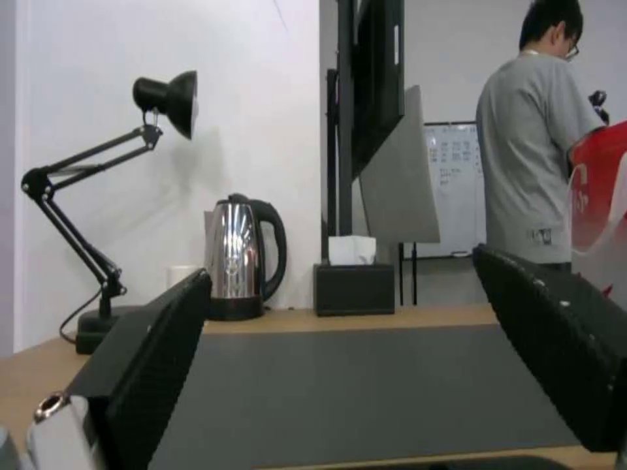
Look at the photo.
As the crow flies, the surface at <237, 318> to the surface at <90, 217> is 51 centimetres.
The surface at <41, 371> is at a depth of 45 centimetres.
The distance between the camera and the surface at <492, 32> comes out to 296 centimetres.
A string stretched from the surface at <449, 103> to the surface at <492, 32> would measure 66 centimetres.
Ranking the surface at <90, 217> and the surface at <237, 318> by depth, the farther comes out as the surface at <90, 217>.
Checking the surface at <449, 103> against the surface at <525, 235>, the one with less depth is the surface at <525, 235>.
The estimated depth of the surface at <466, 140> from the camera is 266 centimetres.
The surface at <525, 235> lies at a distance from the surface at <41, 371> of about 144 centimetres.
